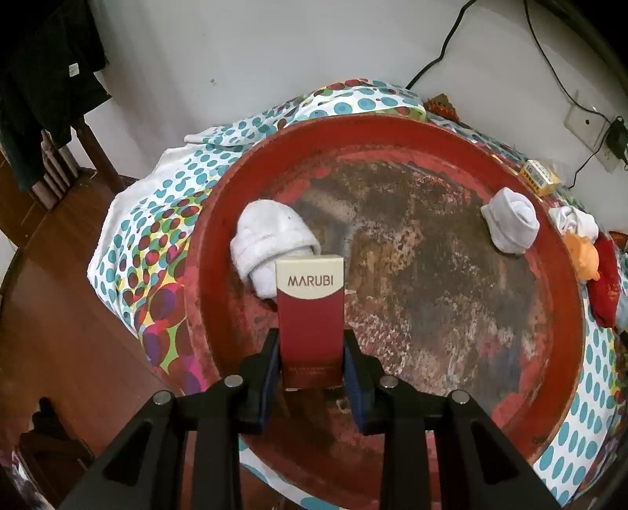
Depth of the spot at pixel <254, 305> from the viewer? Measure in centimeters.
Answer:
I'd say 14.8 cm.
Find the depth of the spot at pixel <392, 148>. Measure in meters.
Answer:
0.229 m.
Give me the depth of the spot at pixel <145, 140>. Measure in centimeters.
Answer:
Its depth is about 68.7 cm.
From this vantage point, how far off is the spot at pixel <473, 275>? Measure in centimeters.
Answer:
It's 15.9 cm away.
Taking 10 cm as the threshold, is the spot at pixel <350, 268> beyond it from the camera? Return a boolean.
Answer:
True
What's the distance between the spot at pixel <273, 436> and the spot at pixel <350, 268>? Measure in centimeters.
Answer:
Approximately 11.4 cm.
